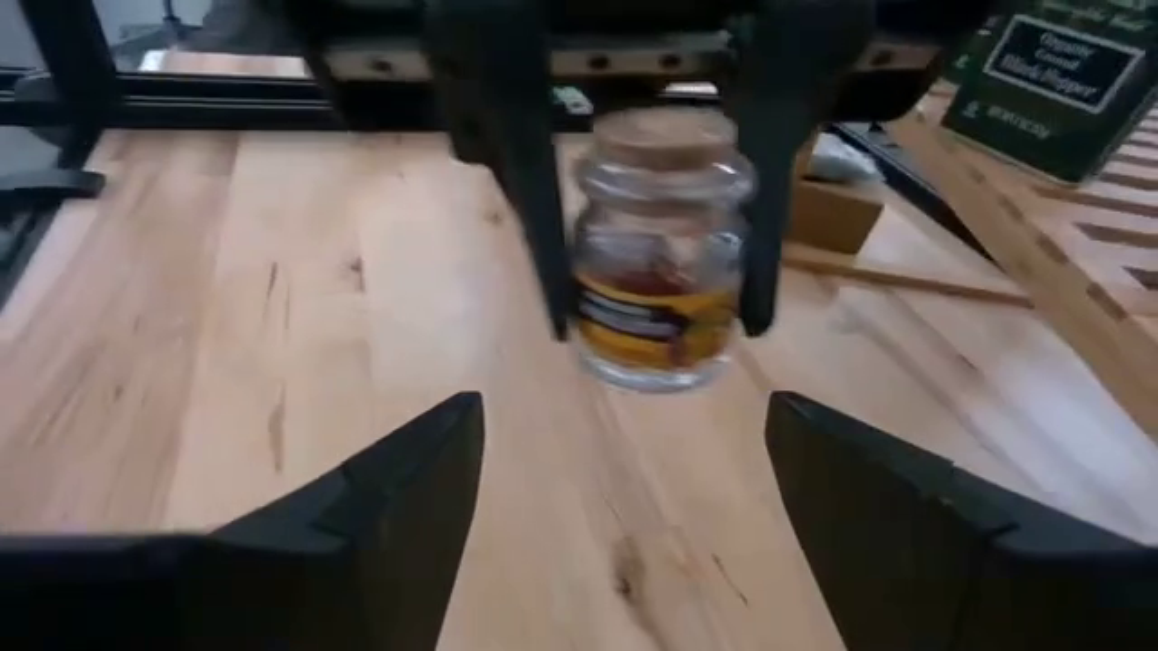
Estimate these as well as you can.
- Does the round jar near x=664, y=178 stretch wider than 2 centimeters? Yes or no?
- Yes.
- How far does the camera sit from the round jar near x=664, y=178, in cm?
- 13 centimeters.
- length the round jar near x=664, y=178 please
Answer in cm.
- 7 centimeters.
